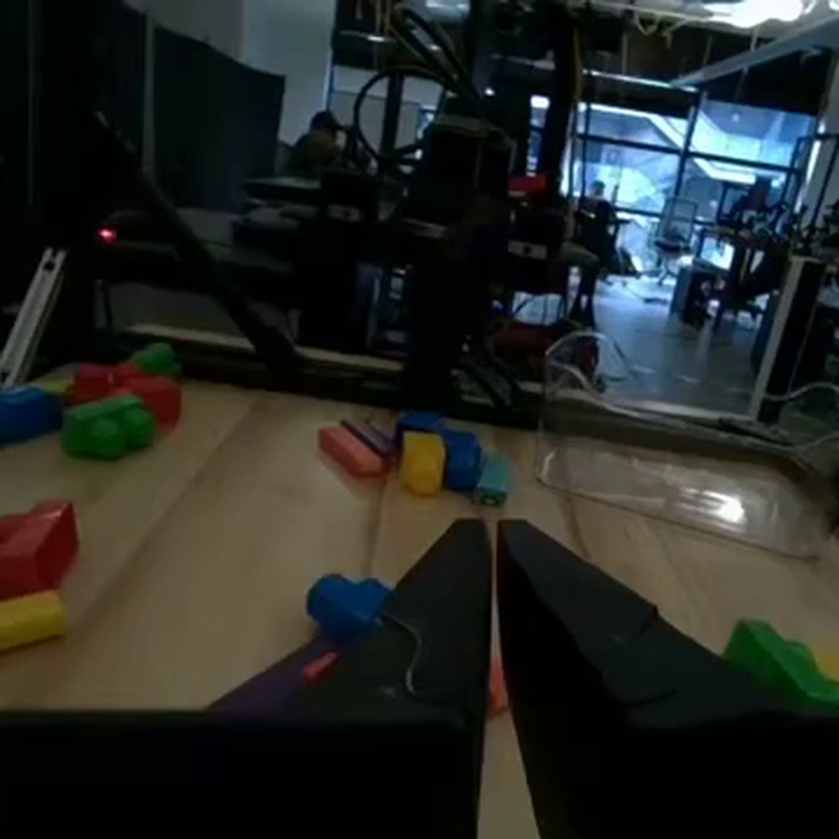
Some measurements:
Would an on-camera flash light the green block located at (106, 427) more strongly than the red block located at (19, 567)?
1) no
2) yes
1)

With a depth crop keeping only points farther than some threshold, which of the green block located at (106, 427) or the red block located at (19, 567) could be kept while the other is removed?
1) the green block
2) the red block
1)

